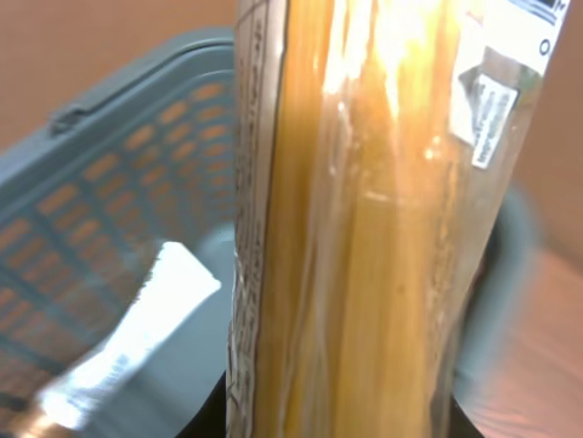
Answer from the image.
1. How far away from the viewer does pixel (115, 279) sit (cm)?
The camera is 38.6 cm from pixel (115, 279).
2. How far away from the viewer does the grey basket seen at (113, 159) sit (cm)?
The camera is 30.6 cm from the grey basket seen at (113, 159).
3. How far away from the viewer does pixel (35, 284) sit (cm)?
The camera is 30.7 cm from pixel (35, 284).
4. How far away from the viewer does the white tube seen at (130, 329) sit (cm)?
The camera is 38.9 cm from the white tube seen at (130, 329).
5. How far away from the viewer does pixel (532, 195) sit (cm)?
The camera is 56.1 cm from pixel (532, 195).
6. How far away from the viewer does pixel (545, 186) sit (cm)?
The camera is 54.0 cm from pixel (545, 186).
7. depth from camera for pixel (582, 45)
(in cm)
About 40.7 cm from the camera.
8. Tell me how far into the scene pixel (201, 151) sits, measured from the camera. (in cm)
38.7 cm, roughly.
